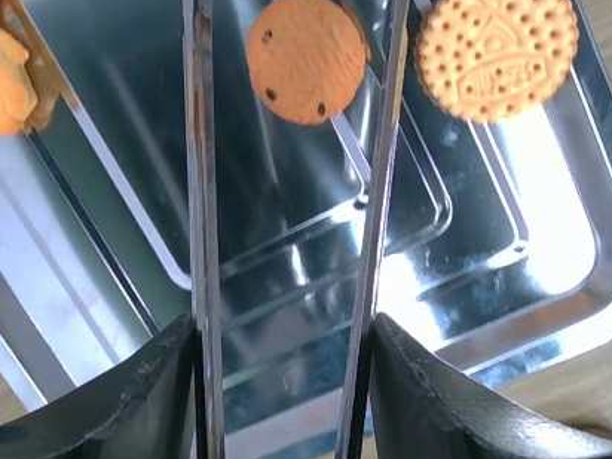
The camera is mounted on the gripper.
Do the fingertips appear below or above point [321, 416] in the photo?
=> above
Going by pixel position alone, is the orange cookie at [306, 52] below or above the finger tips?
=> above
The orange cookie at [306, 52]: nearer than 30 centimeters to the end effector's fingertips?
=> yep
